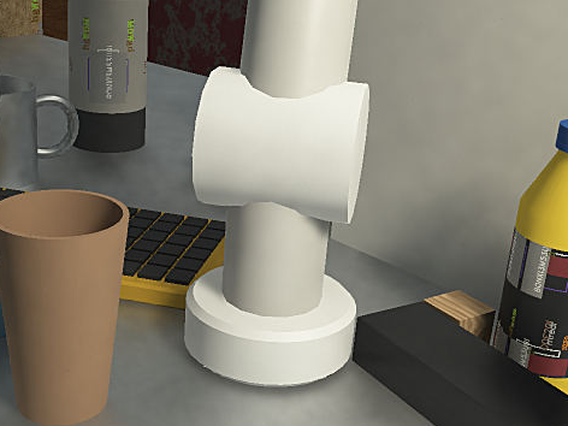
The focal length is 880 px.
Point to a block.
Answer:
(475,395)

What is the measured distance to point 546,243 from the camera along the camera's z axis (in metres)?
0.478

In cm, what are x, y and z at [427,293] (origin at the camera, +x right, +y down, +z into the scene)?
(10.2, 5.7, 62.8)

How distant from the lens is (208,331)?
0.495 metres

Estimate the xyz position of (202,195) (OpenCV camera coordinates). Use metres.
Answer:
(-0.045, -0.010, 0.485)

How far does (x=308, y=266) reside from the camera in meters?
0.496

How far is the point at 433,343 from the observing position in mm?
496

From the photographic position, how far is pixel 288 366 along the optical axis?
0.489 meters

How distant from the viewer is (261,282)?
0.494m

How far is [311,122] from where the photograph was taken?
456mm

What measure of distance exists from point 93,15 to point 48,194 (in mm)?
408

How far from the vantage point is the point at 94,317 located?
428 mm

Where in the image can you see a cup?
(59, 297)

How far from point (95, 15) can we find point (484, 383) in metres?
0.531

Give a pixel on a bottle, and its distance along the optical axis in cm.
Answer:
(562, 259), 47.6 cm

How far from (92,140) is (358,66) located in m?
0.323
